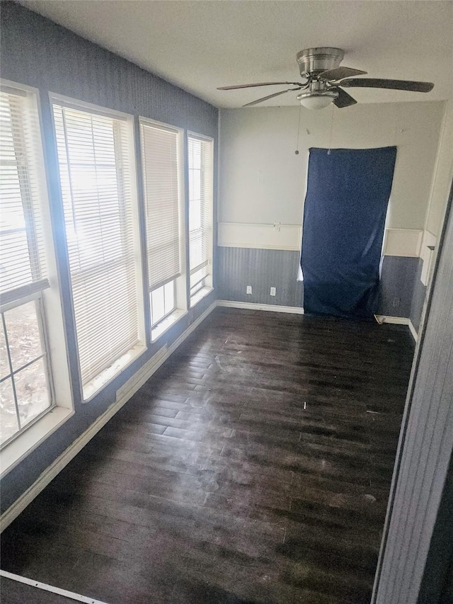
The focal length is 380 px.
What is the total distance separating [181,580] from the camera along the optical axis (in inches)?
72.5

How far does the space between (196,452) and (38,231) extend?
1.76m

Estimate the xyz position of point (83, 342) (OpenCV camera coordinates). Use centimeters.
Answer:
(-100, 28, 269)

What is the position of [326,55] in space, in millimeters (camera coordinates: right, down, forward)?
(650, -1598, 2484)

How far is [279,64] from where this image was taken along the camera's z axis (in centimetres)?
282

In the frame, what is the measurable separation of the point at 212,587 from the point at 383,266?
4.20 meters

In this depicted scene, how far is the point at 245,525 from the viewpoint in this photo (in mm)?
2133

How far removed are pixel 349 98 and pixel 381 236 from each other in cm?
247

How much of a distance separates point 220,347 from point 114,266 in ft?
5.80

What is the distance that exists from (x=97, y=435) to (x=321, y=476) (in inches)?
64.0

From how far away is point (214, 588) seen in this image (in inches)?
71.3

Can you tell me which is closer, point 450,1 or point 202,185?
point 450,1

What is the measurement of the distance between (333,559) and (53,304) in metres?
2.11

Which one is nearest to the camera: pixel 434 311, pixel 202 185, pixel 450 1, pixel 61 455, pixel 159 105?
pixel 434 311

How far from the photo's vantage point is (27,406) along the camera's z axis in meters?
2.34

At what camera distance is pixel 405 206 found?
4711mm

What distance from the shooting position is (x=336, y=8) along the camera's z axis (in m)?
1.86

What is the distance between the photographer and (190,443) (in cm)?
277

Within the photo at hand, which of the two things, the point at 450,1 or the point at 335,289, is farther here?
the point at 335,289

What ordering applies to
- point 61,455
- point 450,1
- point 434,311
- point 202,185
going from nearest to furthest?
point 434,311 < point 450,1 < point 61,455 < point 202,185

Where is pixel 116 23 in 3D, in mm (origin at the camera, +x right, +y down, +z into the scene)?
(-602, -1524, 2094)

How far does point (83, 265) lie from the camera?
260 centimetres

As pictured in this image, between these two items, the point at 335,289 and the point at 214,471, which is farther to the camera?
the point at 335,289
